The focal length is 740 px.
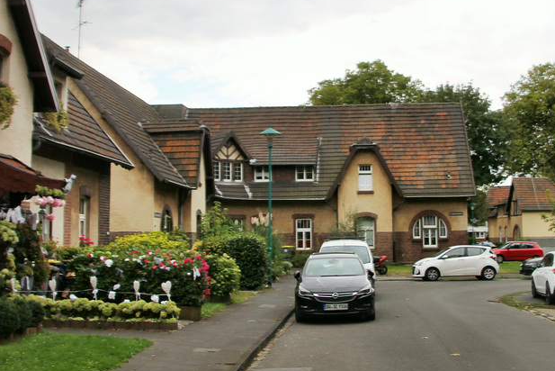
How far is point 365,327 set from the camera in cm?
1606

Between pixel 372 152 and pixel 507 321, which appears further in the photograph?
pixel 372 152

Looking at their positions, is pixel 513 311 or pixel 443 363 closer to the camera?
pixel 443 363

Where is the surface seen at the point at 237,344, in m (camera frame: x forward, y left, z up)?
(12.77, 0.67, -2.68)

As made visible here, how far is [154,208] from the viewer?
86.0ft

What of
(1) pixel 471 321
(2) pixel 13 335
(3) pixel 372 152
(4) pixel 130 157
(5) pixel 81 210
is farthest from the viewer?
(3) pixel 372 152

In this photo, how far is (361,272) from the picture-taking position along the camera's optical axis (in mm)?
17886

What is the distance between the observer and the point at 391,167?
138ft

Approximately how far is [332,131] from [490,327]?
30020 mm

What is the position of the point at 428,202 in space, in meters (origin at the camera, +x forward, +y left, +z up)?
(40.96, -8.46, -0.94)

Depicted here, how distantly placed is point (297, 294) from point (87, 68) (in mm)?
17789

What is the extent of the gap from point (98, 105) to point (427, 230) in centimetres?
2148

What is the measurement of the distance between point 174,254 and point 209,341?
3.52m

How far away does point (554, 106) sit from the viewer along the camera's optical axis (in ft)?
210

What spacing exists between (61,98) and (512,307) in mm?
13338

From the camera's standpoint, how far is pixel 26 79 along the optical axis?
15461mm

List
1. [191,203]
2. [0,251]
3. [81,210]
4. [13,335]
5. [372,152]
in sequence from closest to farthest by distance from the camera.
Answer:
1. [13,335]
2. [0,251]
3. [81,210]
4. [191,203]
5. [372,152]

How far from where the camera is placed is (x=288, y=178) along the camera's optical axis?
4287 centimetres

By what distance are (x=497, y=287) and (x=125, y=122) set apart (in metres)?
15.6

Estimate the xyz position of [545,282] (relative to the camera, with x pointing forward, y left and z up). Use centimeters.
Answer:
(2132, -787, -285)

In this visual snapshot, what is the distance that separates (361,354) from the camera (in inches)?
482

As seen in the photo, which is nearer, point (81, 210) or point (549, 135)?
point (81, 210)

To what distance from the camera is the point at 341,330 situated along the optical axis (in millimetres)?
15566
